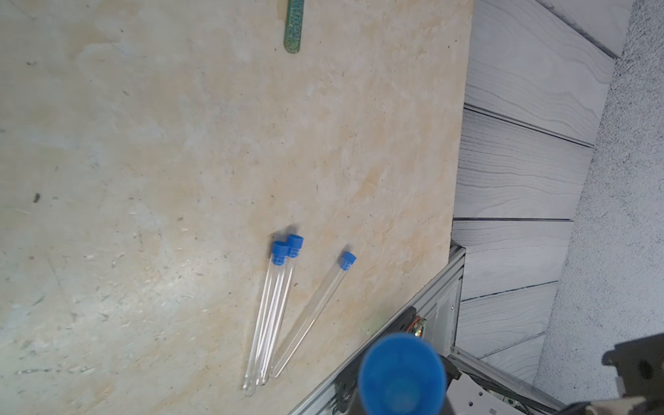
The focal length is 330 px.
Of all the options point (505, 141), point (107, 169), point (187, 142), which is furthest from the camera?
point (505, 141)

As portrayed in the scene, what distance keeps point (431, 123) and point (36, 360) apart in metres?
0.470

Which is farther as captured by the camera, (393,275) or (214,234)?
(393,275)

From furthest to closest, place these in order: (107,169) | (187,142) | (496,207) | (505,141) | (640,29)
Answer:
(496,207) > (505,141) > (640,29) > (187,142) > (107,169)

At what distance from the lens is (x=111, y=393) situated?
0.279m

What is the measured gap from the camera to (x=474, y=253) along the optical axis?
28.25 inches

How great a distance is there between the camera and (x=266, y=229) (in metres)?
0.336

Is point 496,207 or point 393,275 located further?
point 496,207

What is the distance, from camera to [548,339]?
653 mm

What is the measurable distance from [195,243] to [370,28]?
26.5cm

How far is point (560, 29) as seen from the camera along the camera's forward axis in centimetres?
47.1

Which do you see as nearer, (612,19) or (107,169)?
(107,169)

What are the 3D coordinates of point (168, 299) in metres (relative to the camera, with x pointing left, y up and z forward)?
(0.126, -0.068, 0.289)

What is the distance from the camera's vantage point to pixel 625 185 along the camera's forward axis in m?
0.472

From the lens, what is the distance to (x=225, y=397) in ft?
1.174

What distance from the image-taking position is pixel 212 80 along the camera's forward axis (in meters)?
0.265

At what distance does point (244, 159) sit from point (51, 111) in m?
0.118

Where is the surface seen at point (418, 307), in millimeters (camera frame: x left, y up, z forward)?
(-173, -184, 629)

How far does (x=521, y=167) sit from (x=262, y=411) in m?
0.560

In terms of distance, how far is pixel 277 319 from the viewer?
378 mm

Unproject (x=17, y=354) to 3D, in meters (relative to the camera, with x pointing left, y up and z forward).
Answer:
(0.185, -0.083, 0.235)

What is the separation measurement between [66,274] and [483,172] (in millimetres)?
630

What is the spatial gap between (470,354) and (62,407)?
0.815m
